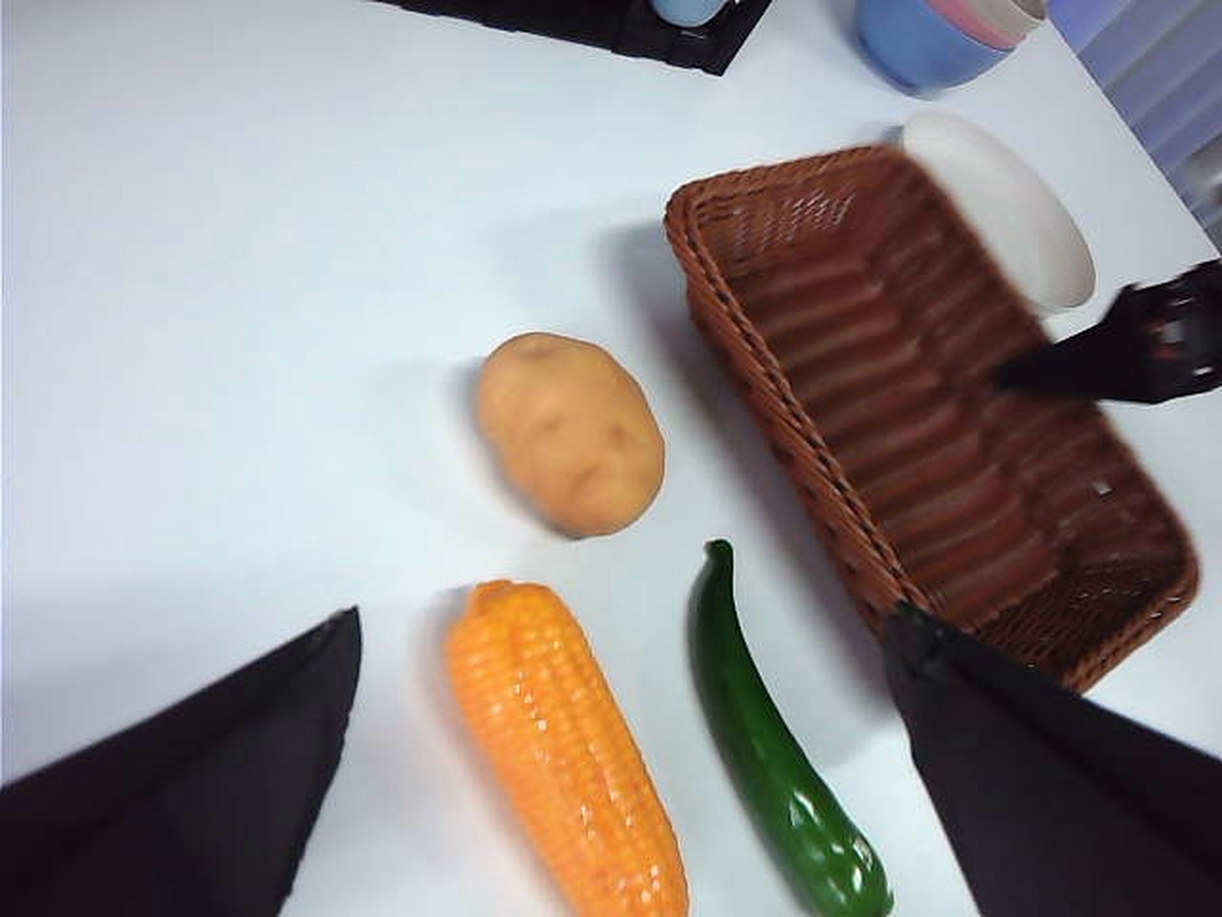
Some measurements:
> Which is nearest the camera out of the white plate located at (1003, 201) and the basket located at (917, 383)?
basket
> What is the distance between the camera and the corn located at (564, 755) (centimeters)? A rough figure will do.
28
